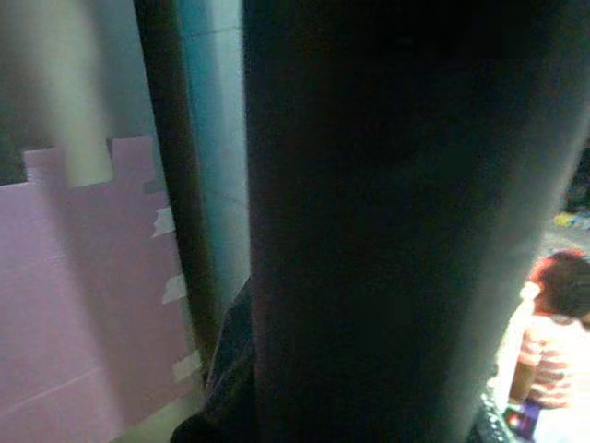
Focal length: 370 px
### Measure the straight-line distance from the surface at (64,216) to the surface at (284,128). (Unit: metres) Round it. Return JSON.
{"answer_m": 0.40}

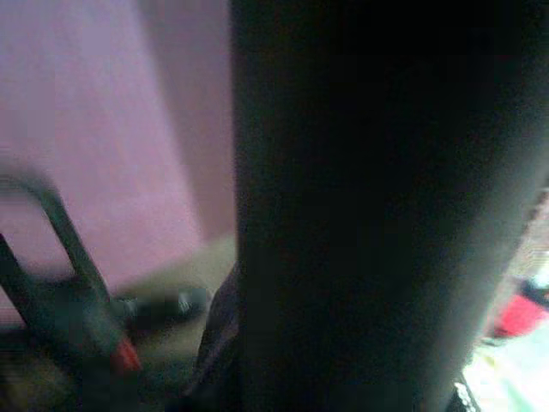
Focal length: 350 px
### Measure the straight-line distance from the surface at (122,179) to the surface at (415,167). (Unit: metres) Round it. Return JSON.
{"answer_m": 0.40}

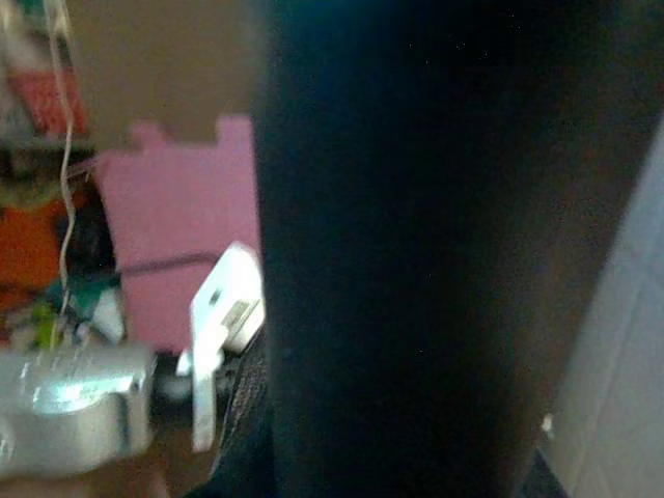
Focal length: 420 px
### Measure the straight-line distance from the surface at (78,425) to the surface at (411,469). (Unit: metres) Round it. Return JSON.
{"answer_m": 0.25}

